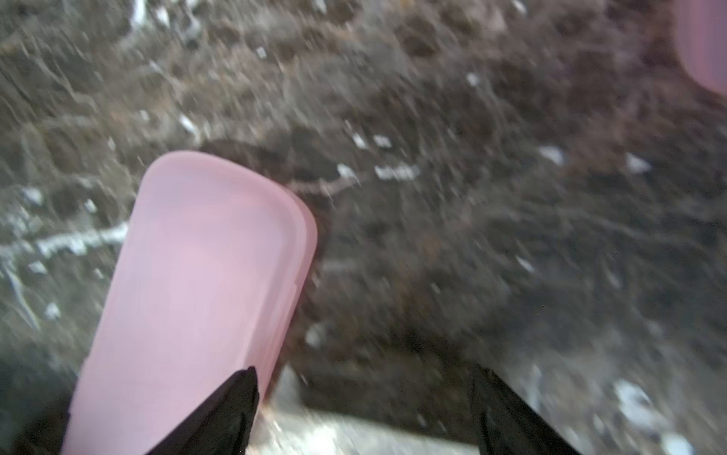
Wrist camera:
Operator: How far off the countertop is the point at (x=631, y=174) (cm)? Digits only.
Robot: 0.0
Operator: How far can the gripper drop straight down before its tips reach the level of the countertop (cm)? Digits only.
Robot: 1.6
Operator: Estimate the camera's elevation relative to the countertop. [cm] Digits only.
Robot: 10.9
